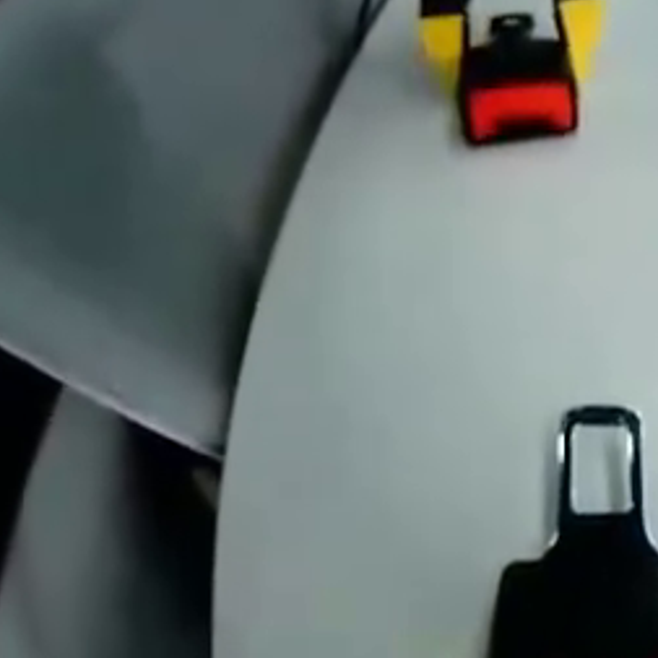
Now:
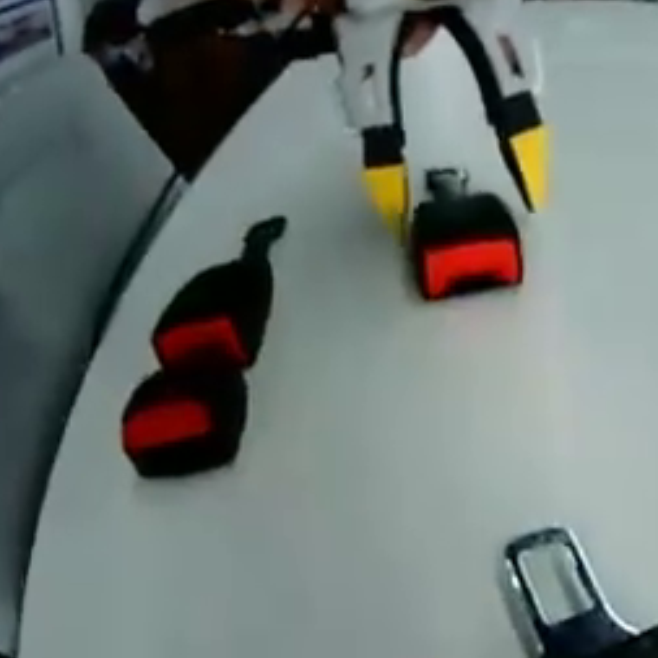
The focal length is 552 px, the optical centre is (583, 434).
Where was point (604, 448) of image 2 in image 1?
out of view
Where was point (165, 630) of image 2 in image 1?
[488, 385]
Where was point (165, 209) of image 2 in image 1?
[368, 6]
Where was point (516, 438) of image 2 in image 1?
out of view
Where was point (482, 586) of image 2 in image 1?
out of view
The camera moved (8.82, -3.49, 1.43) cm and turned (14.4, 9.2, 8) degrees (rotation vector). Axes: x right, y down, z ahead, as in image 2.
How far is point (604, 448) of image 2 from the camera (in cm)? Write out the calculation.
In image 1: out of view, so can't triangulate
Estimated depth ≈ 19.5 cm
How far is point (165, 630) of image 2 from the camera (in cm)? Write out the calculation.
In image 1: (488, 385)
Lens distortion: too large to triangulate
Estimated depth ≈ 13.6 cm
